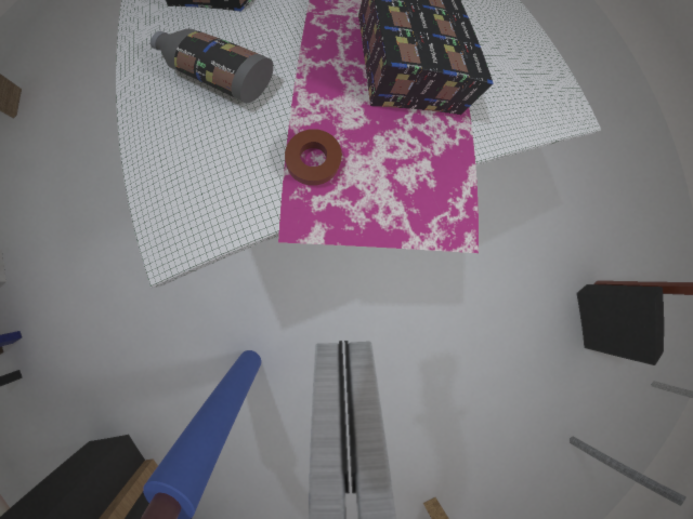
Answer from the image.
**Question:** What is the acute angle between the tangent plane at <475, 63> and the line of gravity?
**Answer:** 90°.

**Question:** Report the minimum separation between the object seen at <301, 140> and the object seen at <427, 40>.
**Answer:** 78 mm.

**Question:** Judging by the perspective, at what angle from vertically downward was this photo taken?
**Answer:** 8°.

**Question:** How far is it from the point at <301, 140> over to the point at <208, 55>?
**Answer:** 166 mm.

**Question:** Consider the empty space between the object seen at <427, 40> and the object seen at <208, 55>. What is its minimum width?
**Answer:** 127 mm.

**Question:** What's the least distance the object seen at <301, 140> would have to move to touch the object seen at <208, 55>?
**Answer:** 82 mm.

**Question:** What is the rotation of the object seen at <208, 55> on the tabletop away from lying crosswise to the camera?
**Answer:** 32°.

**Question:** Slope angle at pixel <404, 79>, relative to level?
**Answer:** 90°.

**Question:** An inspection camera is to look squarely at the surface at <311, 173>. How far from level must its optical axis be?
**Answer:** 90°.

